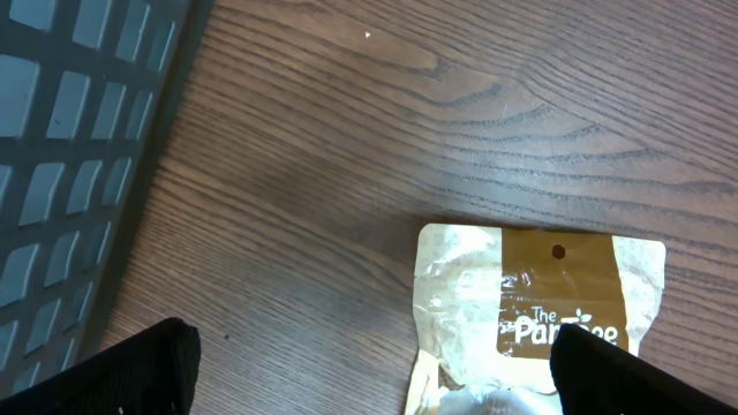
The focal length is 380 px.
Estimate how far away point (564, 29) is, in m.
0.21
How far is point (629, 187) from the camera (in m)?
0.22
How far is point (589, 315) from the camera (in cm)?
19.2
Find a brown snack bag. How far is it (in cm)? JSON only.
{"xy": [511, 283], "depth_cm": 19.0}
